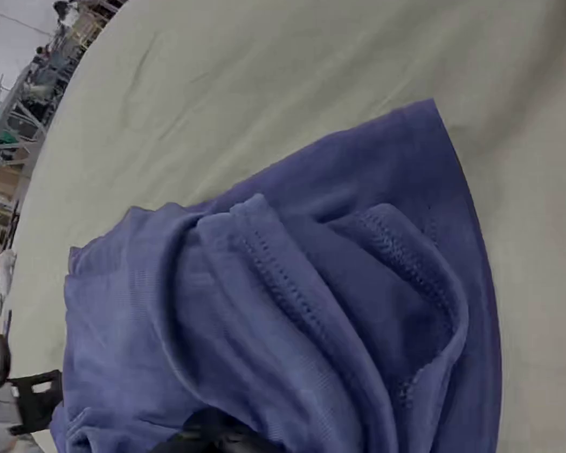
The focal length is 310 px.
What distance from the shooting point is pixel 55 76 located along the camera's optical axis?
474.7 centimetres

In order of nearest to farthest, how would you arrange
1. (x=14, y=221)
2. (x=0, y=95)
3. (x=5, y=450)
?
(x=5, y=450)
(x=14, y=221)
(x=0, y=95)

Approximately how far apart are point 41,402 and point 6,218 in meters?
4.14

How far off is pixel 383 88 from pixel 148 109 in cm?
25.4

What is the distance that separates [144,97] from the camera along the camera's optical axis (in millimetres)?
320

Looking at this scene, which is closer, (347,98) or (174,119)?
(347,98)

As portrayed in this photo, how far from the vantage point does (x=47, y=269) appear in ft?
1.21

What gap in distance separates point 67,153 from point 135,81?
0.27m

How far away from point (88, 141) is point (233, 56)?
333 mm

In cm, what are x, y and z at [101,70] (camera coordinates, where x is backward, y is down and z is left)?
(-60.3, -40.2, 40.6)

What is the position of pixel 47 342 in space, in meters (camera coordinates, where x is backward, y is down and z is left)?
(-0.297, 0.143, 0.306)

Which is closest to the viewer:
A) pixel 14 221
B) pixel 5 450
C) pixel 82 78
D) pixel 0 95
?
pixel 5 450

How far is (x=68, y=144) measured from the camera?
539 millimetres

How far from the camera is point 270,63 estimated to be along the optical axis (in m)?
0.20

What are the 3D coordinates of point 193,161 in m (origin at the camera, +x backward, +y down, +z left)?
(-0.207, -0.047, 0.061)

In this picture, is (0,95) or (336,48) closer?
(336,48)

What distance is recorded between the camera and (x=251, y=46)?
0.22 metres

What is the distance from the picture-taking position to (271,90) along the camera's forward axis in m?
0.18

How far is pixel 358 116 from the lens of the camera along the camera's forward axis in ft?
0.46

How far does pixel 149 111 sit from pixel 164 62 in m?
0.08

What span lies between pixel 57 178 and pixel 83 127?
0.399 feet

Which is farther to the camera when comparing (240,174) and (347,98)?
(240,174)

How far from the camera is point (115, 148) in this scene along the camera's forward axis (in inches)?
12.55
